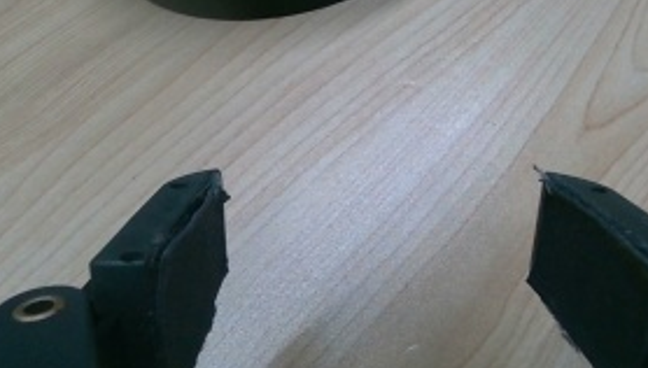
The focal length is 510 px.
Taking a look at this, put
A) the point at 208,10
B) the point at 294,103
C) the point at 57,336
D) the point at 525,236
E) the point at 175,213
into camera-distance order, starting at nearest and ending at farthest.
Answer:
the point at 57,336 < the point at 175,213 < the point at 525,236 < the point at 294,103 < the point at 208,10

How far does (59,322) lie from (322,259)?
0.259ft

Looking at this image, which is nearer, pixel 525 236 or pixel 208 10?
pixel 525 236

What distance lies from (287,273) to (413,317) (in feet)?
0.112

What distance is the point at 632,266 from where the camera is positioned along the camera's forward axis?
70mm

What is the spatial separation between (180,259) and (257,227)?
0.066 m

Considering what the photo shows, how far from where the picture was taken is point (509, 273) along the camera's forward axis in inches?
4.98

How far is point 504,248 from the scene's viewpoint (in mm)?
131

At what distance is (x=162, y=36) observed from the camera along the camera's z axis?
0.634 ft

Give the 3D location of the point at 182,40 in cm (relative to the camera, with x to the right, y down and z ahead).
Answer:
(-5.3, -5.4, 19.0)

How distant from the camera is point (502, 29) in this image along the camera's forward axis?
6.87 inches

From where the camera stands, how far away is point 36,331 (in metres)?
0.061

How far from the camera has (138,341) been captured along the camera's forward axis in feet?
0.229

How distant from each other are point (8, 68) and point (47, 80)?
0.020 metres

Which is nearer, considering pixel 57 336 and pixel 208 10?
pixel 57 336

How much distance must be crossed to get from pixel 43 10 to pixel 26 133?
6.9cm

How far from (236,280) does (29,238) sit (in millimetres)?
66

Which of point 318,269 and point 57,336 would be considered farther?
point 318,269

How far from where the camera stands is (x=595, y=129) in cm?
14.7

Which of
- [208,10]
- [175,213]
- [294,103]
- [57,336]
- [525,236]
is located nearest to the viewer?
[57,336]

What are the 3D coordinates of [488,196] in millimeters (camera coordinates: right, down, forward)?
(45, 4, 139)

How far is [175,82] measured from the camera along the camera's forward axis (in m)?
0.178

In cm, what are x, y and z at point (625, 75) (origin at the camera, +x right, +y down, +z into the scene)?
(9.5, -3.4, 15.6)
